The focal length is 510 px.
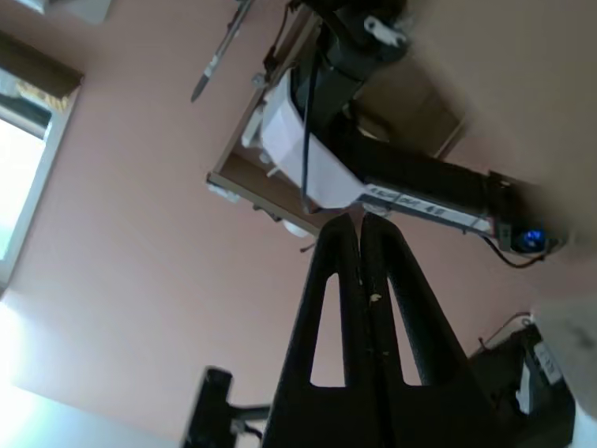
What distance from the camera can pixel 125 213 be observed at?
5.406 feet

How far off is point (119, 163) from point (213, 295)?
0.538 meters

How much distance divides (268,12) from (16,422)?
182.4 centimetres

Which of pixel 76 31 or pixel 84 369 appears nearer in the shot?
pixel 76 31

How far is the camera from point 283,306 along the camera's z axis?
1.784 meters

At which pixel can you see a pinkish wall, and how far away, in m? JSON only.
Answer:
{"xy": [125, 237], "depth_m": 1.689}

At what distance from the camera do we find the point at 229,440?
427 mm

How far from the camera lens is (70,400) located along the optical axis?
2039mm

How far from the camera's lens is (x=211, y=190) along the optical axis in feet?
4.981

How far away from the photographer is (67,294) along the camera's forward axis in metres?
1.801

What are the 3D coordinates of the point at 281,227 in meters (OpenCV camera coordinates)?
(-0.054, 0.012, 1.635)

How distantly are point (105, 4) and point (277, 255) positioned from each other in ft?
2.844

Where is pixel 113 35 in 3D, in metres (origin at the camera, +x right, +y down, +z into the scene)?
(-0.494, -0.501, 1.395)

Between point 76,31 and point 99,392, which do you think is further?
point 99,392

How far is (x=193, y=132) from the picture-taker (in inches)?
59.39

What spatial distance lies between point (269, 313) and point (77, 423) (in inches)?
38.30

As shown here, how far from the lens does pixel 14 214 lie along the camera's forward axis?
1653 mm
